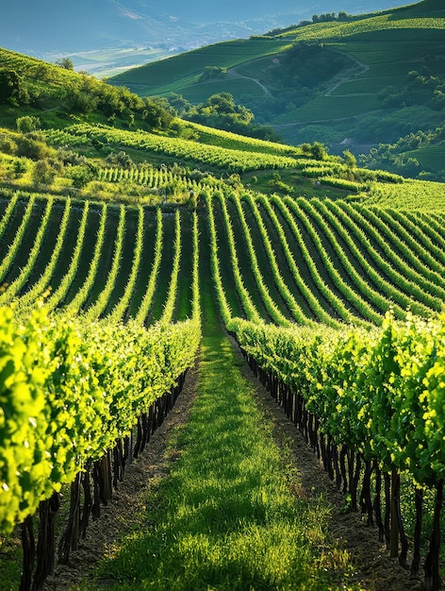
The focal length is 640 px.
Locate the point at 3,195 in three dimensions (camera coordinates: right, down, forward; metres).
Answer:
(-26.04, -11.82, 75.69)

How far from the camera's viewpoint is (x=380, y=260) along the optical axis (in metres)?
73.1

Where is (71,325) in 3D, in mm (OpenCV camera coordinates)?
(-2429, 477, 10227)

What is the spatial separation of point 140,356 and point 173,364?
26.4 ft

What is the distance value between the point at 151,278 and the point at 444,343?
59.6 m

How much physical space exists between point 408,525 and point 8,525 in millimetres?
9468

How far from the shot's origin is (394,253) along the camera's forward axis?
247 ft

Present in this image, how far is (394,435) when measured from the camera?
10.6 metres

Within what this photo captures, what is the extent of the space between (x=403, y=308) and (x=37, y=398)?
188 ft

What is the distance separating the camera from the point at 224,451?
1850 centimetres

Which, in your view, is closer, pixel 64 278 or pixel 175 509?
pixel 175 509

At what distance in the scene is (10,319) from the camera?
702cm

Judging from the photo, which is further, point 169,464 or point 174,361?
point 174,361

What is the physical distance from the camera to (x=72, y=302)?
193ft

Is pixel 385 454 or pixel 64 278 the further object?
pixel 64 278

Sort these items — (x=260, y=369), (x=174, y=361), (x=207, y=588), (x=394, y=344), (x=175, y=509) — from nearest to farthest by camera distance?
(x=207, y=588) → (x=394, y=344) → (x=175, y=509) → (x=174, y=361) → (x=260, y=369)

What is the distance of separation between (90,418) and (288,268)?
2476 inches

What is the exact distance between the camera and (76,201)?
78750 millimetres

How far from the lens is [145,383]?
19516mm

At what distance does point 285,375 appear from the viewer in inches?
968

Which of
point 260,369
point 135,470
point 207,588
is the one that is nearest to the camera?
point 207,588

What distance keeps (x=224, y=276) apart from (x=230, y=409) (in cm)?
4756

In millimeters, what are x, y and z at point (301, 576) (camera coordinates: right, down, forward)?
(1251, 4457, 10125)
